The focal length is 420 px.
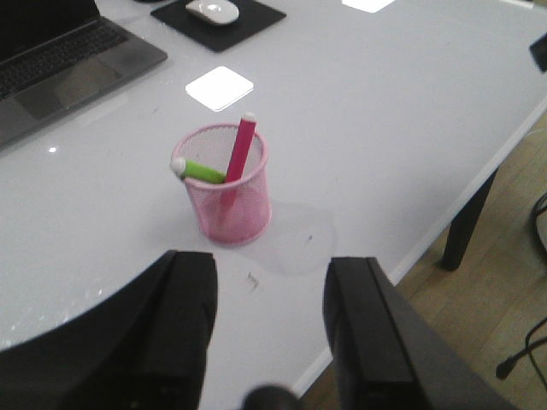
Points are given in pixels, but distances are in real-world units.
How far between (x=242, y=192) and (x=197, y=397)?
0.287m

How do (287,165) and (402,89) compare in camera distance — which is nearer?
(287,165)

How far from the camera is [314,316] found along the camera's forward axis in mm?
382

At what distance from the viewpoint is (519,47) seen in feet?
2.081

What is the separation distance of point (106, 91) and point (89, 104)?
32 millimetres

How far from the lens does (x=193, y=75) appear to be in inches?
25.12

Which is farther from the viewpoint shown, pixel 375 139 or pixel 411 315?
pixel 375 139

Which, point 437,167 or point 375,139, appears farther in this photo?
point 375,139

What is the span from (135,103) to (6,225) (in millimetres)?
231

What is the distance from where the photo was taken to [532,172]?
58.07 inches

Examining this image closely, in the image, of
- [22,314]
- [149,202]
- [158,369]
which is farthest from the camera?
[149,202]

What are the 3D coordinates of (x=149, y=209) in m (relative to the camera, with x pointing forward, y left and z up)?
(0.474, 0.140, -0.027)

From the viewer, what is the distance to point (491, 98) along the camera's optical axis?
0.563 meters

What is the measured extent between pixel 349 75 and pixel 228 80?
0.179 m

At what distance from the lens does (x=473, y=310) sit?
45.90 inches

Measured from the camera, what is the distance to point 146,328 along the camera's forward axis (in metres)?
0.083

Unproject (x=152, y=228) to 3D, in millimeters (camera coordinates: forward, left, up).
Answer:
(457, 132, -46)

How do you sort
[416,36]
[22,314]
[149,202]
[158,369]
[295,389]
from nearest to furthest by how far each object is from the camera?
[158,369], [295,389], [22,314], [149,202], [416,36]

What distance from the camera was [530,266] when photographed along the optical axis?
1240 millimetres

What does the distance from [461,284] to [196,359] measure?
4.236 ft

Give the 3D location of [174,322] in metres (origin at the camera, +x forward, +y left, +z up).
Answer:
(0.085, 0.020, -0.028)

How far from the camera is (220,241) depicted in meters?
0.433

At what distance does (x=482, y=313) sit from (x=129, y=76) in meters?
1.079
